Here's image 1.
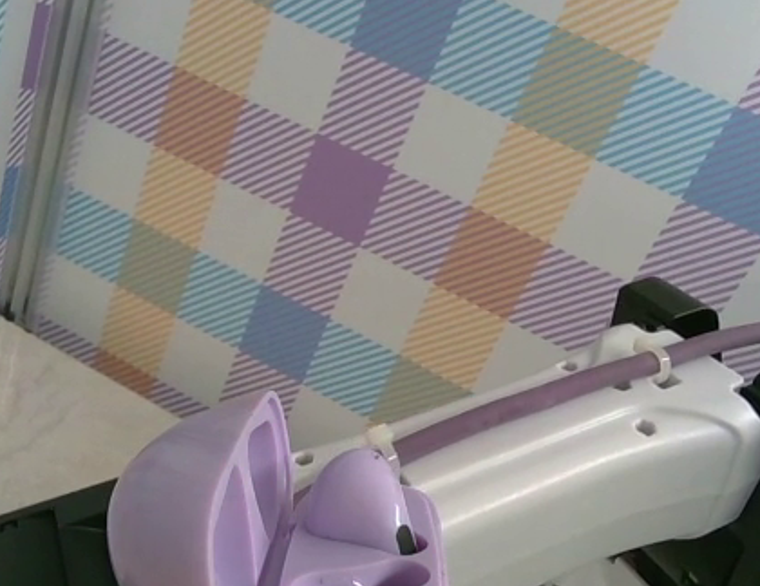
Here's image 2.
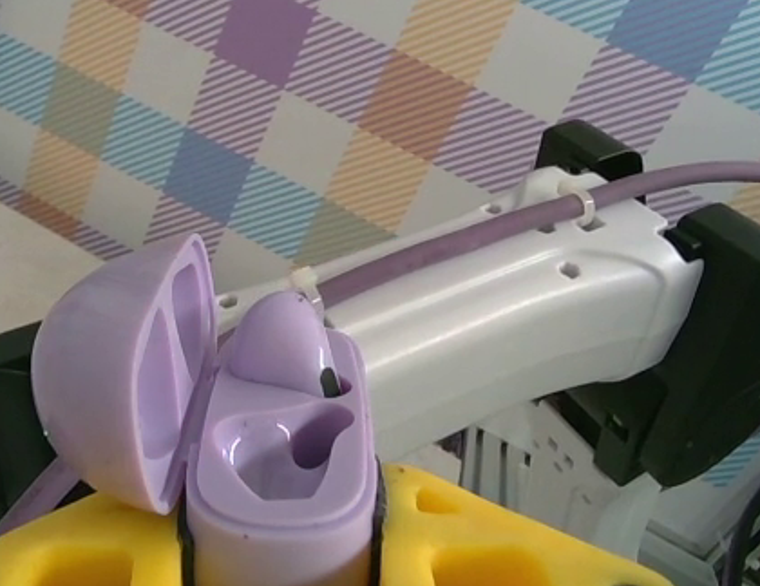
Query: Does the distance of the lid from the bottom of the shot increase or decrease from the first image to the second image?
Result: increase
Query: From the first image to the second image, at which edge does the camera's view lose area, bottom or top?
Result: top
